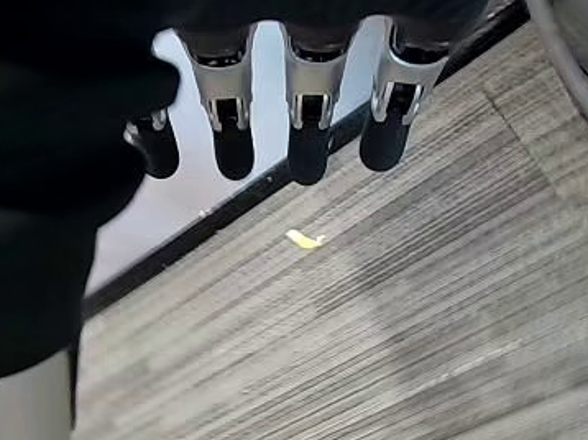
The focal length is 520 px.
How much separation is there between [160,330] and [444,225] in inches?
19.12

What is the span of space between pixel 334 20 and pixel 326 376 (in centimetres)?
63.4

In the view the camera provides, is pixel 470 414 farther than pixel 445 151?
No

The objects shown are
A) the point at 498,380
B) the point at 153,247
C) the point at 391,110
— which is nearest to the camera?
the point at 391,110

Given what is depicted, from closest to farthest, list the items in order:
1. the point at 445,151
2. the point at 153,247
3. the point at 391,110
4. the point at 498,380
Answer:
the point at 391,110
the point at 498,380
the point at 445,151
the point at 153,247

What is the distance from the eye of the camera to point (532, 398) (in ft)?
1.809

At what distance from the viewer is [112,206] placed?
6.4 centimetres

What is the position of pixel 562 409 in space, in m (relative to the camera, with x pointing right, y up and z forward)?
(0.280, -0.198, 0.535)

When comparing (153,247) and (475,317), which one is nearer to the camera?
(475,317)

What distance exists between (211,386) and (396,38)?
70.8cm

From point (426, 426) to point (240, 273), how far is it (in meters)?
0.357

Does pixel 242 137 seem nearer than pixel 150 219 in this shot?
Yes

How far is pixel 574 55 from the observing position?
2.249 feet

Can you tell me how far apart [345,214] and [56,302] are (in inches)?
27.13

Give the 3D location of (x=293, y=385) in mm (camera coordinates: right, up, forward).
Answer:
(-1, -226, 688)

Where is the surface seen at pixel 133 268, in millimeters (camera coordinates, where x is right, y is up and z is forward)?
(-282, -84, 891)

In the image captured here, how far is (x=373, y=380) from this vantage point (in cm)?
63.8

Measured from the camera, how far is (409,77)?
0.462 feet

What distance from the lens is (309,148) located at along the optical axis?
18.7 centimetres

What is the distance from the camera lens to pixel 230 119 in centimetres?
16.3

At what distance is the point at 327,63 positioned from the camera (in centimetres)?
14.4

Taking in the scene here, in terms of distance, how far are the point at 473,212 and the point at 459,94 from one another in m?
0.168

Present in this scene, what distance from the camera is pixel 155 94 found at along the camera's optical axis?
0.215 feet
